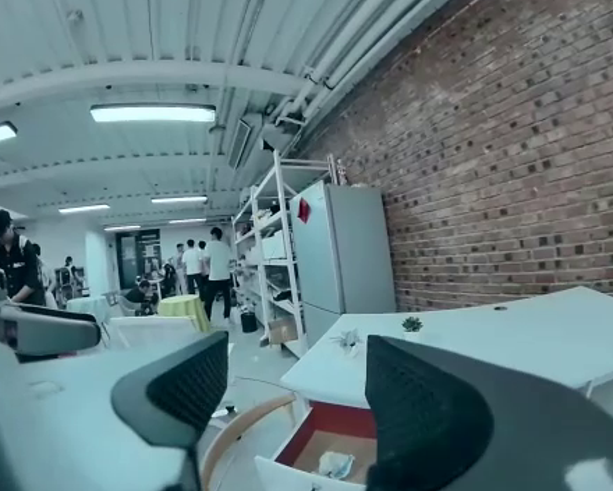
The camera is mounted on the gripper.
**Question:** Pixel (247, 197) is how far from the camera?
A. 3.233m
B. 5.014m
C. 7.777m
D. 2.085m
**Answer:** A

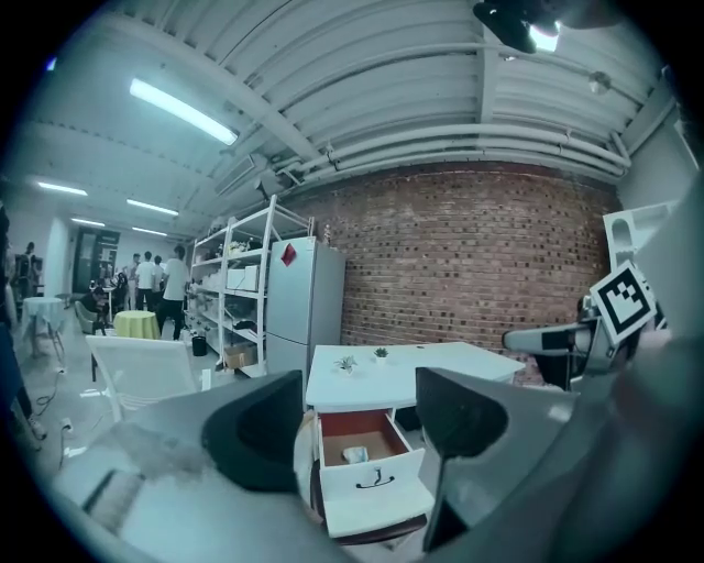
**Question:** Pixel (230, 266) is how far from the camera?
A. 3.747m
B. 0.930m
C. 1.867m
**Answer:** C

